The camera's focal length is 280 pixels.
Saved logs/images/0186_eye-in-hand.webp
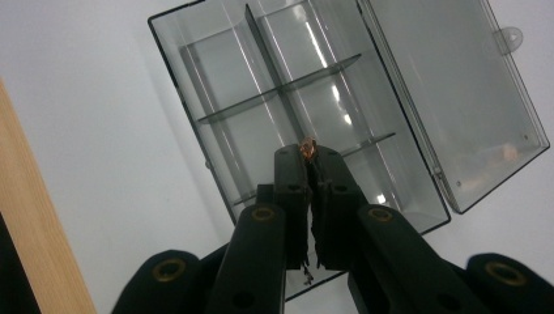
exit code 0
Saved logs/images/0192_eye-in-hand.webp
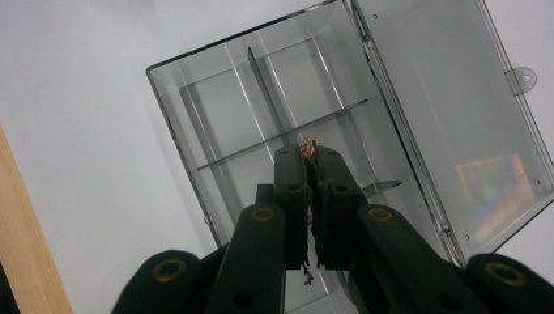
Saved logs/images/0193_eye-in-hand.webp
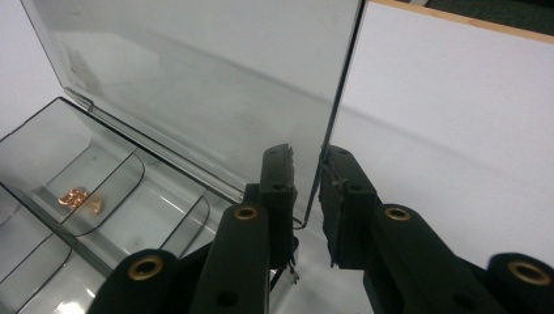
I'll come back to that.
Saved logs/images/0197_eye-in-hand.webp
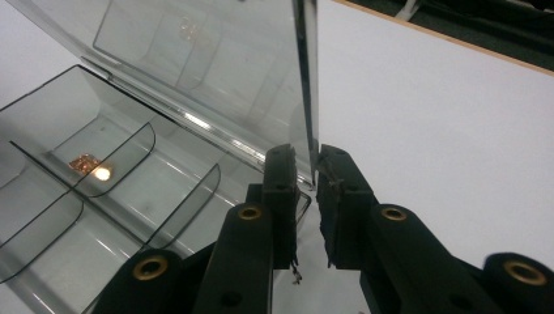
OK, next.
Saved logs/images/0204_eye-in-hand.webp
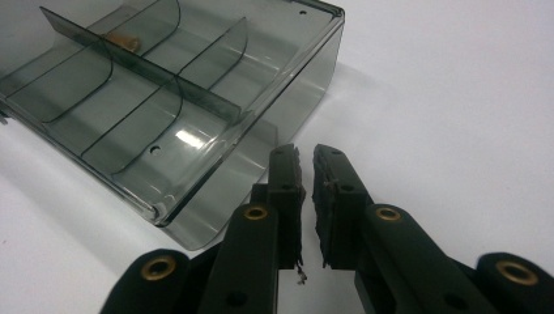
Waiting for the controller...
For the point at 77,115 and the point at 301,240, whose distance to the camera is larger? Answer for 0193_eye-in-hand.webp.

The point at 77,115.

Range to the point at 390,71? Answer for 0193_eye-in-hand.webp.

239 millimeters.

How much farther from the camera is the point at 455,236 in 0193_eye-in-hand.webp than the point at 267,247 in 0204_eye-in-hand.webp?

103 millimeters.

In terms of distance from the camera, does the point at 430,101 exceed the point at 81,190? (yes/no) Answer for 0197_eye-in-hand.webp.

Yes.

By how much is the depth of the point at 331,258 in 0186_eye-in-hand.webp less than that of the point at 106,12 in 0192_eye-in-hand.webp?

117 millimeters.

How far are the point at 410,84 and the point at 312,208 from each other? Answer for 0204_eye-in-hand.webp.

106 millimeters.

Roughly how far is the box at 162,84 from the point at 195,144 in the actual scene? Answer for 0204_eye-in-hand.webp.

44 millimeters.

